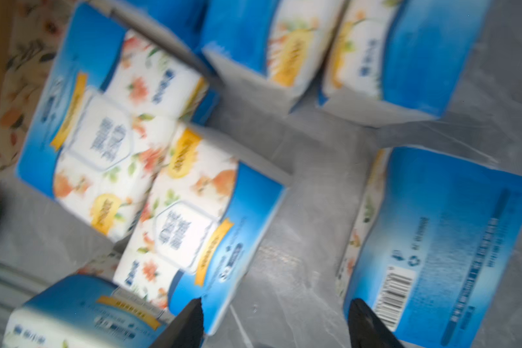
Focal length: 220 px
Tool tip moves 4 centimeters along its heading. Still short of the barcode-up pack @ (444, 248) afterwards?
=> yes
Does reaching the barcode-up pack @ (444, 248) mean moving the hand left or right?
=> right
